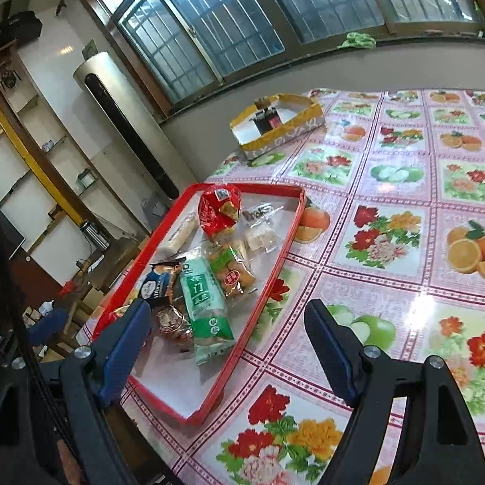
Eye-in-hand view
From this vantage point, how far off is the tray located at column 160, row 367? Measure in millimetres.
243
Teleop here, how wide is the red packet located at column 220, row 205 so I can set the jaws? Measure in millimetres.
51
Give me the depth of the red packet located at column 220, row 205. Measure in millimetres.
292
